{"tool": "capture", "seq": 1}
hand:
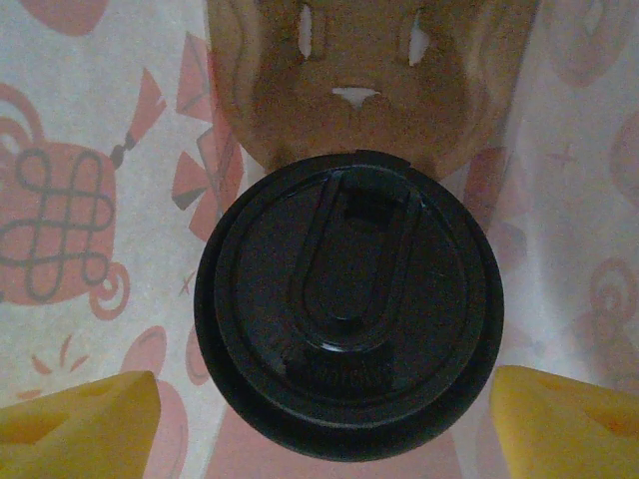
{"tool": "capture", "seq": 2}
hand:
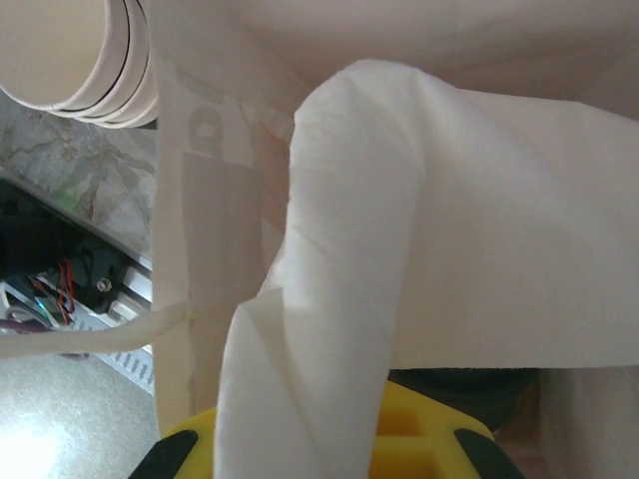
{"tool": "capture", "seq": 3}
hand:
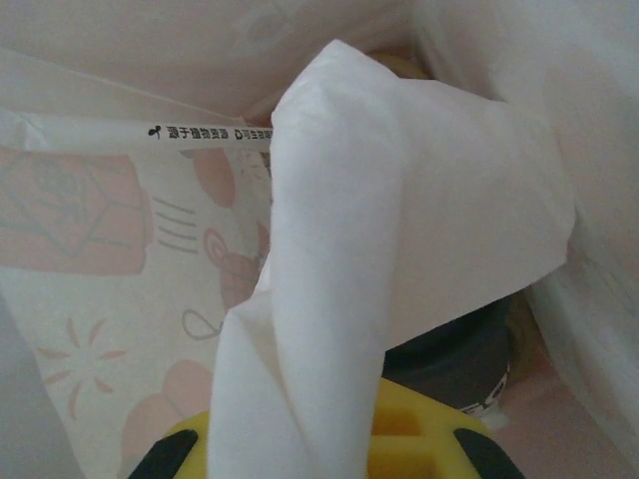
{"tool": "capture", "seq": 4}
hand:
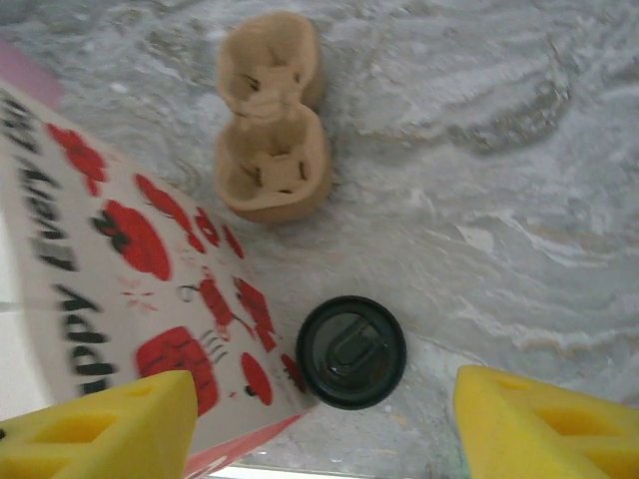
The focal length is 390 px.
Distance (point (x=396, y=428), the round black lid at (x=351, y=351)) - 8.7 centimetres.
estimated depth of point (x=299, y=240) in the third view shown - 6.5 centimetres.
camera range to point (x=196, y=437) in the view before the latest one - 6.2 centimetres.
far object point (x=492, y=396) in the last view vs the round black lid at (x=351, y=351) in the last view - The round black lid at (x=351, y=351) in the last view.
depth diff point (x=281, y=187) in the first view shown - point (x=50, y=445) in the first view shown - 6.0 centimetres.
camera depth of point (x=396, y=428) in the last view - 33.0 centimetres.
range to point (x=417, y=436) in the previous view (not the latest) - 6.3 centimetres.
